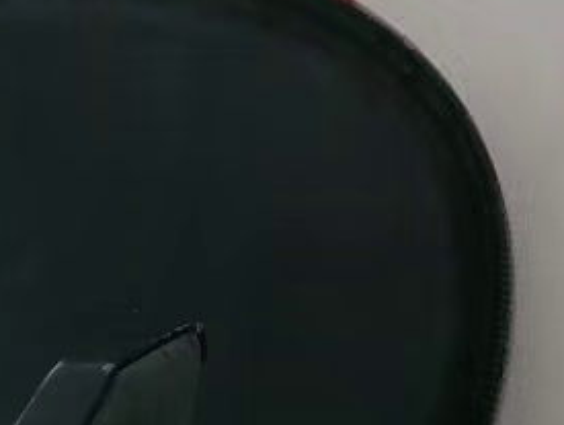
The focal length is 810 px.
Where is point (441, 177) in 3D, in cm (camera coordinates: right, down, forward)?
(3.1, -0.7, 15.6)

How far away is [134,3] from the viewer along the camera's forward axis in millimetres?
216

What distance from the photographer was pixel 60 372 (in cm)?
8.1

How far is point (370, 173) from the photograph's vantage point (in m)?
0.16

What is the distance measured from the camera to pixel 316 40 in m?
0.19

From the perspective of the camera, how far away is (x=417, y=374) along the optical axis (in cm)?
13.1

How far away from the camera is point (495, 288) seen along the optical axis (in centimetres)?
14.0

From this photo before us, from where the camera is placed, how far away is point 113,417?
0.244ft

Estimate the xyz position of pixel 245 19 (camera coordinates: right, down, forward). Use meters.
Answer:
(-0.008, -0.045, 0.198)

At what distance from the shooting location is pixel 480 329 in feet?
0.44

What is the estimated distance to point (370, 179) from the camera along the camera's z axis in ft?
0.53
